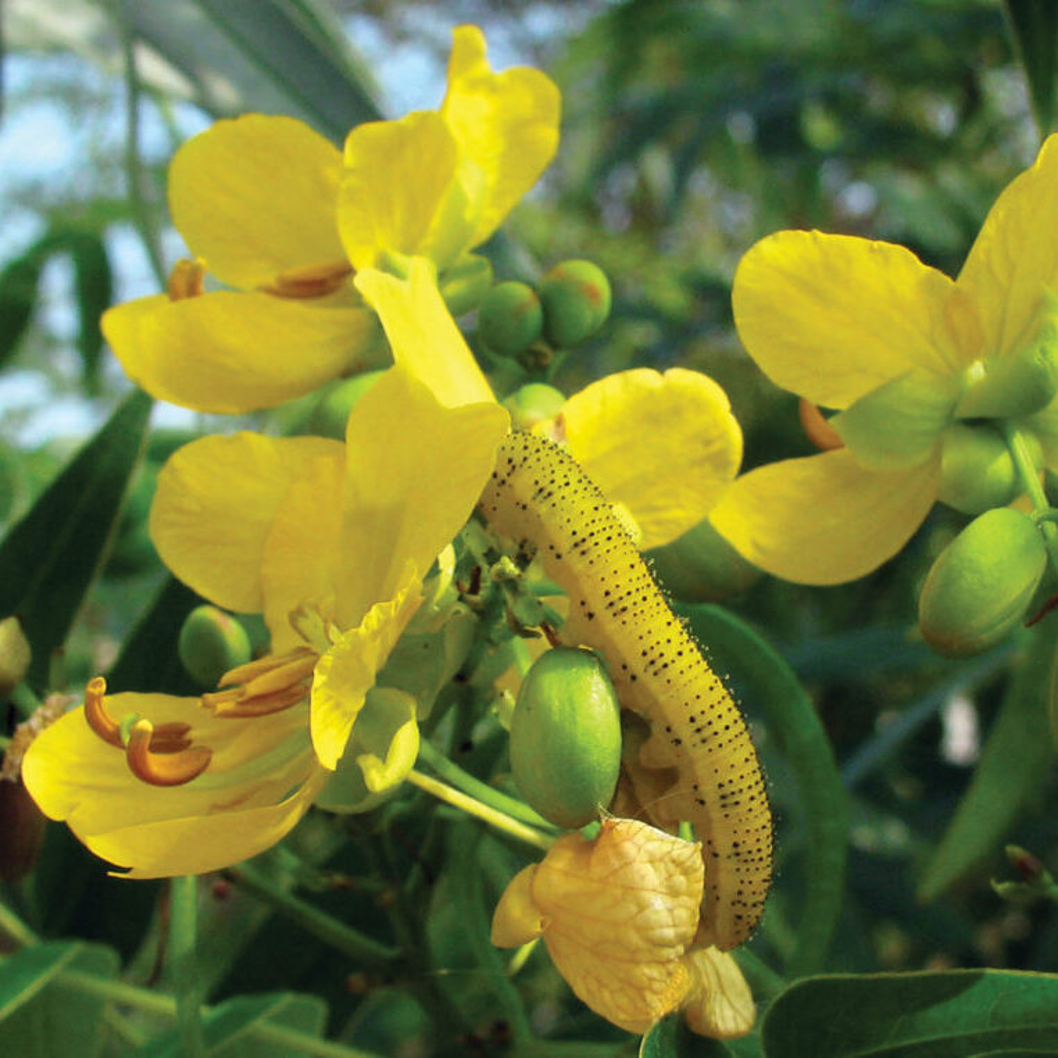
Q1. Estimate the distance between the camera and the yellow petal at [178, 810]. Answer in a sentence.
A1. The z-distance from the camera to the yellow petal at [178, 810] is 15.1 cm.

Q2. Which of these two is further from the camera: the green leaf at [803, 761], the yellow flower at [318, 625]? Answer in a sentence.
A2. Of the green leaf at [803, 761] and the yellow flower at [318, 625], the camera is farther from the green leaf.

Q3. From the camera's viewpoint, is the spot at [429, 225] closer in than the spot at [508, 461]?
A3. no

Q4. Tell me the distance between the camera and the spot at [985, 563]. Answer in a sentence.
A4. Judging by eye, the spot at [985, 563] is 14.7 cm from the camera.

